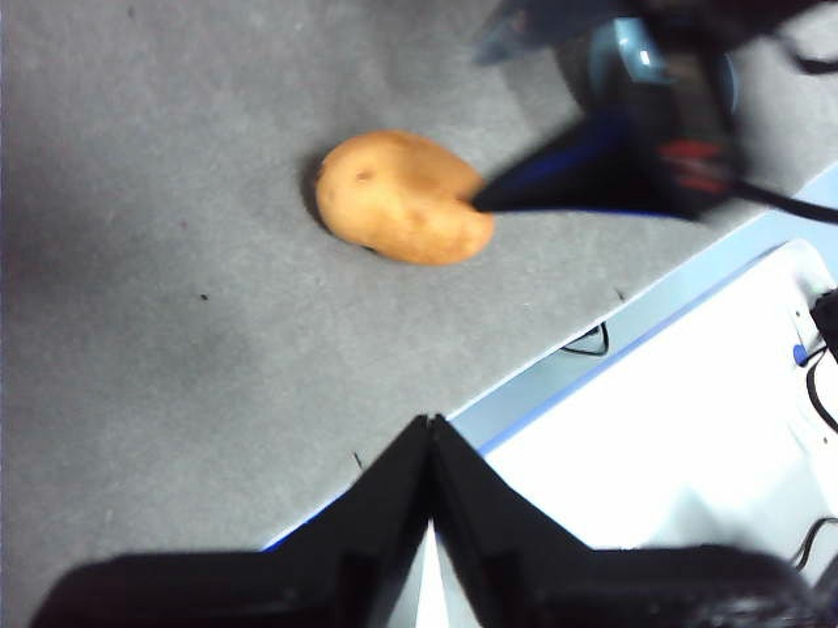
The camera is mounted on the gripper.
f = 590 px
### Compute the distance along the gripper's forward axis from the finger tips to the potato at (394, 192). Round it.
0.18 meters.

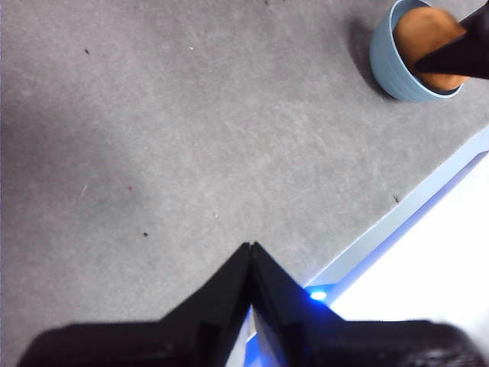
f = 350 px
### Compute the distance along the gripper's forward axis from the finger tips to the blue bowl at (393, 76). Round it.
0.28 meters.

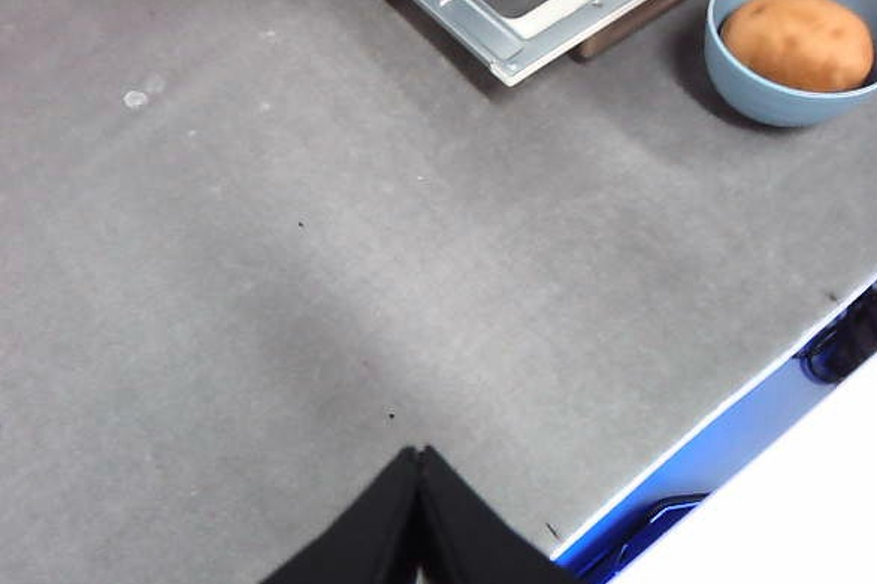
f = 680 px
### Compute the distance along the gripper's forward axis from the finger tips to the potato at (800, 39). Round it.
0.35 meters.

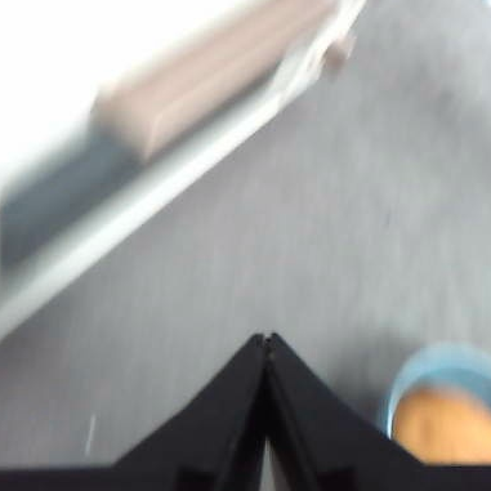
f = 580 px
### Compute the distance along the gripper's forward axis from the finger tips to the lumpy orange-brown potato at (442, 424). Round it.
0.19 meters.

